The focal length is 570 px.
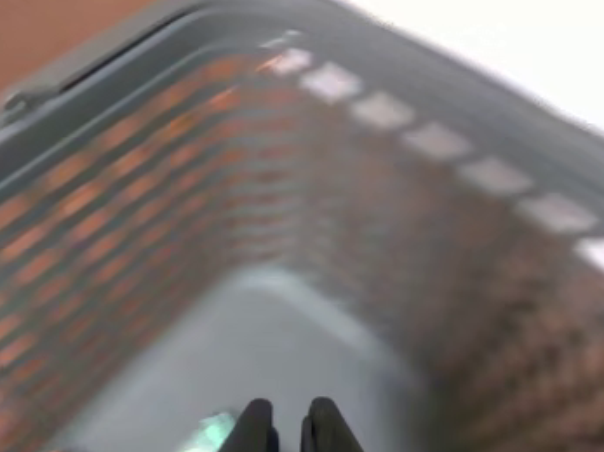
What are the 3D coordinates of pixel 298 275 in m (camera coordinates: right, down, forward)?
(-0.003, 0.042, 0.481)

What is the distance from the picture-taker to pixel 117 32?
1.001 feet

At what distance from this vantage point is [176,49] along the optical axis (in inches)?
12.69

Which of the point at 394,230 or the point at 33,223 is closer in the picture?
the point at 33,223

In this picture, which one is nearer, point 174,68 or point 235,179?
point 174,68

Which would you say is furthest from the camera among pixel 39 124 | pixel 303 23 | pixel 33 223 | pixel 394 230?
pixel 394 230

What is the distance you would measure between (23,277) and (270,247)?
0.691ft

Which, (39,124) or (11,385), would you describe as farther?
(11,385)

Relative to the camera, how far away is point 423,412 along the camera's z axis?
42.8 cm

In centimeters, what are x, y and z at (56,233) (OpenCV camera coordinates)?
(-13.7, 0.4, 31.1)

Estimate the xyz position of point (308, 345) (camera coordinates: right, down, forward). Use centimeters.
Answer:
(0.5, 9.6, 45.8)

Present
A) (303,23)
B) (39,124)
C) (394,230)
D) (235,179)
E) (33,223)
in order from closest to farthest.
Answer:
(39,124)
(33,223)
(303,23)
(394,230)
(235,179)

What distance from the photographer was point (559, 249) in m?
0.296

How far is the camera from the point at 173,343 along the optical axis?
0.448 meters

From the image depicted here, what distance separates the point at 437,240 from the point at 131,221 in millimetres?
194

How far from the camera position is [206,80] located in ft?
1.149

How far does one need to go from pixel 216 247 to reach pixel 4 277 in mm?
180

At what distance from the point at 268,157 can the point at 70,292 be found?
160mm

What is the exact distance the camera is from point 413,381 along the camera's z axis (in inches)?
17.42

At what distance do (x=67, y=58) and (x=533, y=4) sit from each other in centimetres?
35.3

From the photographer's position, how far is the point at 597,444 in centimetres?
24.4

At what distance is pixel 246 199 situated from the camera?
17.03 inches

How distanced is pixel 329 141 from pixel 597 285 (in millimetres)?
176
